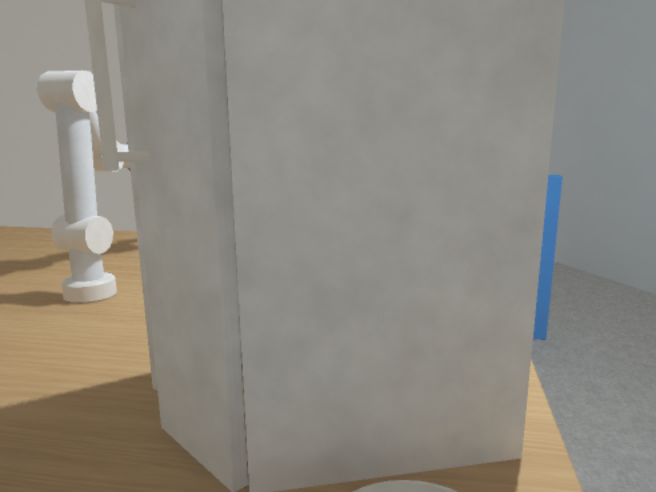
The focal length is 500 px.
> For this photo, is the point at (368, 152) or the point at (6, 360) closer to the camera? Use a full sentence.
Measured from the camera, the closer of the point at (368, 152) and the point at (6, 360) is the point at (368, 152).
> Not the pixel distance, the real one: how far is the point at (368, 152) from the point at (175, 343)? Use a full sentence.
A string stretched from the point at (368, 152) to the point at (175, 343) would measure 23.6 cm.
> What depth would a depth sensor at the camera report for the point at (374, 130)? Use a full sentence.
From the look of it, the point at (374, 130) is 35.7 cm from the camera.
